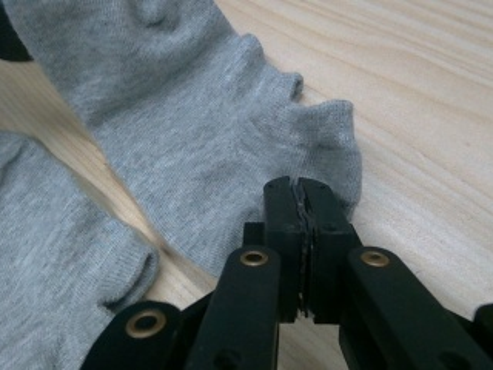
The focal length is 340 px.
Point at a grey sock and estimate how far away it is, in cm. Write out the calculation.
Location: (202, 127)
Opposite edges: (107, 156), (260, 47)
Size in the image = √((260 - 107)² + (156 - 47)²) = 188 px
Actual size ≈ 7.1 cm
Depth = focal length · actual size / size in the image = 340 · 7.1 / 188 = 12.8 cm
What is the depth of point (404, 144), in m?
0.125
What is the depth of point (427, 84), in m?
0.135
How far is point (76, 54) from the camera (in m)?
0.100
